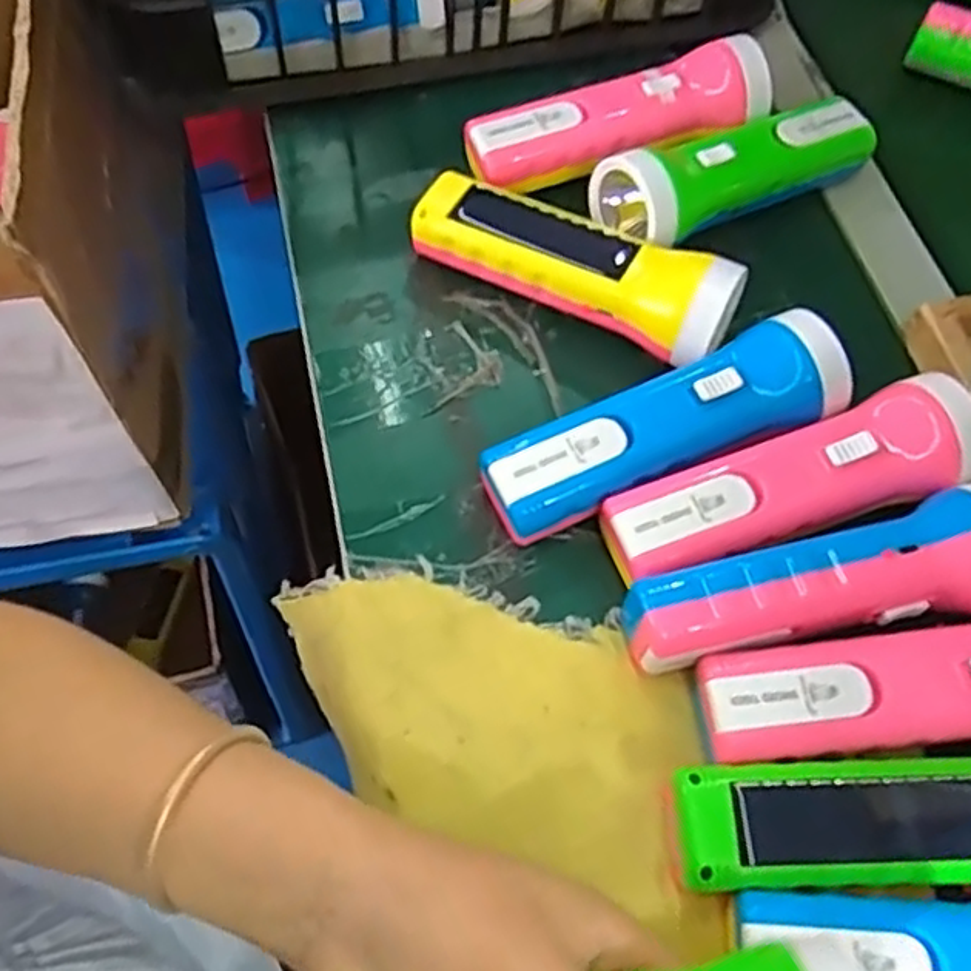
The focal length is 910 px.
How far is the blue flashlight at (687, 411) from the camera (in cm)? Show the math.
Edges: (490, 502), (845, 349)
Physical size ≈ 17.2 cm
Apparent size = √((845 - 490)² + (502 - 349)²) = 387 px
Depth = focal length · physical size / apparent size = 910 · 17.2 / 387 = 40.4 cm
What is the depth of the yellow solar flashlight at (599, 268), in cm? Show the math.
Edges: (409, 219), (730, 323)
Physical size ≈ 16.5 cm
Apparent size = √((730 - 409)² + (323 - 219)²) = 337 px
Depth = focal length · physical size / apparent size = 910 · 16.5 / 337 = 44.6 cm
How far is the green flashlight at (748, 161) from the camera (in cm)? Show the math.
Edges: (589, 215), (876, 138)
Physical size ≈ 15.7 cm
Apparent size = √((876 - 589)² + (215 - 138)²) = 297 px
Depth = focal length · physical size / apparent size = 910 · 15.7 / 297 = 48.1 cm
